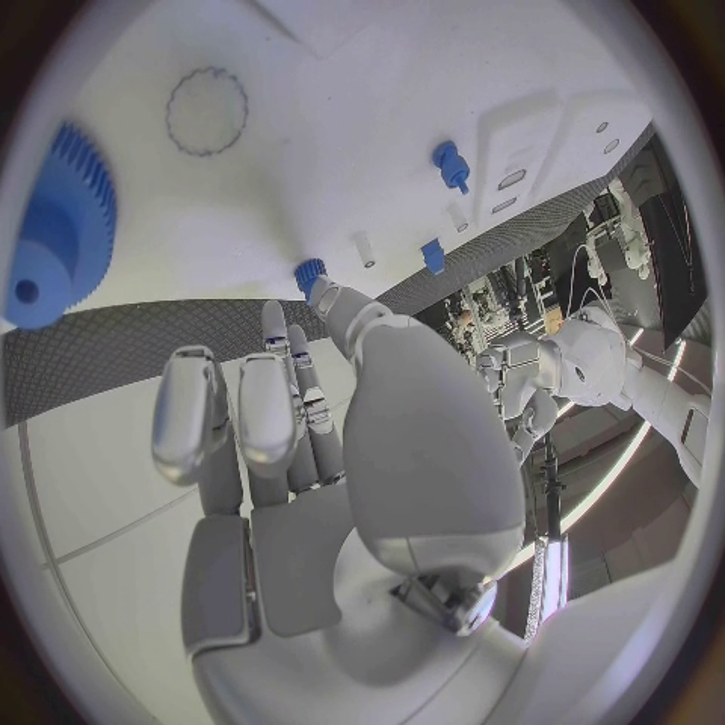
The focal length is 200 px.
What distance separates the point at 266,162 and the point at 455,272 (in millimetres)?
375

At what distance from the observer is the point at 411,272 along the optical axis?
0.245 m

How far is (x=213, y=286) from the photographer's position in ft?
0.335

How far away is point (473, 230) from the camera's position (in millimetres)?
186

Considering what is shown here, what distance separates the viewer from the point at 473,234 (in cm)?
19.8

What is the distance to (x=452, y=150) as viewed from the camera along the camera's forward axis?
7.4 cm

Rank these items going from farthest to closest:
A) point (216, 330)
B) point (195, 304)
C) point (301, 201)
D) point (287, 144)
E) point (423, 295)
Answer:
point (423, 295)
point (216, 330)
point (195, 304)
point (301, 201)
point (287, 144)

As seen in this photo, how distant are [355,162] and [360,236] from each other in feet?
0.187

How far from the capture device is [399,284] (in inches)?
11.12

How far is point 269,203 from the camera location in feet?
0.241

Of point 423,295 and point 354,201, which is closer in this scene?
point 354,201

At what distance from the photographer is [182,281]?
8.2 centimetres

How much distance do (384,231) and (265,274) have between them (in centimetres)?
8.7

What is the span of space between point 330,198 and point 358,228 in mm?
37

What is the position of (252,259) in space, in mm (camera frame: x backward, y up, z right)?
(-101, 47, -58)

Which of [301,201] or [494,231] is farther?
[494,231]

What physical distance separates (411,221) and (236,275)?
12.5 centimetres

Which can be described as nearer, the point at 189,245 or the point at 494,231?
the point at 189,245

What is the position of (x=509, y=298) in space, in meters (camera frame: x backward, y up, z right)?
(-0.585, 0.181, 0.543)

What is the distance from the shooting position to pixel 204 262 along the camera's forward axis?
0.081 metres

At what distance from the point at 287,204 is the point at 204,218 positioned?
1.46 inches

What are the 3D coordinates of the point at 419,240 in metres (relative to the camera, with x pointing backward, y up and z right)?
(-0.170, 0.090, 0.058)

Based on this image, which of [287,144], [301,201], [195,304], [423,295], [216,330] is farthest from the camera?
[423,295]
